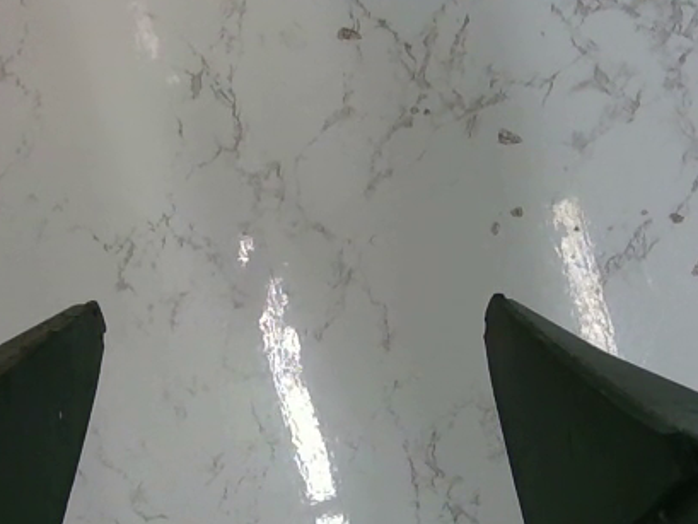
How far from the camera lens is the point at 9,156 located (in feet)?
0.98

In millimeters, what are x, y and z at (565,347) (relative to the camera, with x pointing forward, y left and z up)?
(113, -35, -14)

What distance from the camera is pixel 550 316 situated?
1.018 feet

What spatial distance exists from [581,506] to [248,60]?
0.811 feet

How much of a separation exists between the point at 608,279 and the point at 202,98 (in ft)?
0.66

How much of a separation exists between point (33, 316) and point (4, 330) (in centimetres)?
1.6

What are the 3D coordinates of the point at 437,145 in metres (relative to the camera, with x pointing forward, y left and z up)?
(0.303, -0.039, 0.052)

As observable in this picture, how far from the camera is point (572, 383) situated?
0.10m

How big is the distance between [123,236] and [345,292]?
10.6 centimetres

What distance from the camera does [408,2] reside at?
0.30m

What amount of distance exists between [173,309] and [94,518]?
107 millimetres

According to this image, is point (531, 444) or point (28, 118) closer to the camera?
point (531, 444)

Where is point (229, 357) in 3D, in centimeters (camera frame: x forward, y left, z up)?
(30.9, 5.6, -4.4)

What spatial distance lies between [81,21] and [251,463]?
220 mm

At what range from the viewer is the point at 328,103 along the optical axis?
0.988ft

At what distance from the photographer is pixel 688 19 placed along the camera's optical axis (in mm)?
301

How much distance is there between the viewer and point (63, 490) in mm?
122

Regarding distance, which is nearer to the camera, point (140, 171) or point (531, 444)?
point (531, 444)

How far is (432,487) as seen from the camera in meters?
0.32

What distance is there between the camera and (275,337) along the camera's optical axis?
12.15 inches
